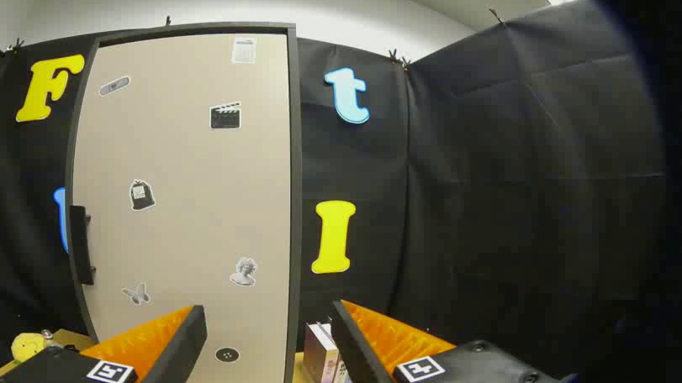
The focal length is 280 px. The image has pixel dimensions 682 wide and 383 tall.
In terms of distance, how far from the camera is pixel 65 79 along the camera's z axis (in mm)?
531

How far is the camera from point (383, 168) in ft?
3.919

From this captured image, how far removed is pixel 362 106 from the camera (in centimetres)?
116.8

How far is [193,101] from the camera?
0.355 metres

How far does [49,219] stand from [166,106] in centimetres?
75.9

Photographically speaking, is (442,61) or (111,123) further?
(442,61)

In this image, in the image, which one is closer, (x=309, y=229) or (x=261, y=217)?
(x=261, y=217)

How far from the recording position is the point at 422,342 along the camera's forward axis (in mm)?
99

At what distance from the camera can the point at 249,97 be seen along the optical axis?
0.381m

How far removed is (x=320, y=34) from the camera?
116.7 centimetres

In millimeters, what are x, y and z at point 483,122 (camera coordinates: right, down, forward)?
(558, -288, 923)

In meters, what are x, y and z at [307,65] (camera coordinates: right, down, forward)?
(-0.114, -0.615, 1.064)

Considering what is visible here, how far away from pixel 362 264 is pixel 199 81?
100.9 cm

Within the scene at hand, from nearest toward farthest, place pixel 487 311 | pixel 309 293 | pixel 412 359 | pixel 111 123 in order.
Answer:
pixel 412 359
pixel 111 123
pixel 487 311
pixel 309 293

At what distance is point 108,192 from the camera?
1.023 ft

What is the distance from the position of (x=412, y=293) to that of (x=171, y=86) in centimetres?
117.0

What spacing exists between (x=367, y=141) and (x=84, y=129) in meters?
1.028

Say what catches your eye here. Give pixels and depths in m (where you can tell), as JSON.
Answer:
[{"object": "shoe cabinet", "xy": [185, 212], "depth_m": 0.352}, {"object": "yellow toy", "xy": [29, 345]}]
